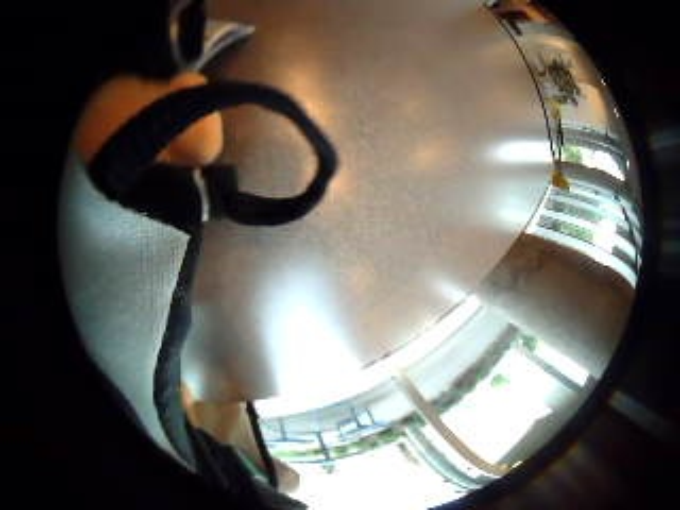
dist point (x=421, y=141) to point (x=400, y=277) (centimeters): 14.3
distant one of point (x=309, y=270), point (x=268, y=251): point (x=309, y=270)
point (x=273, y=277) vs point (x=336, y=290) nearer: point (x=273, y=277)
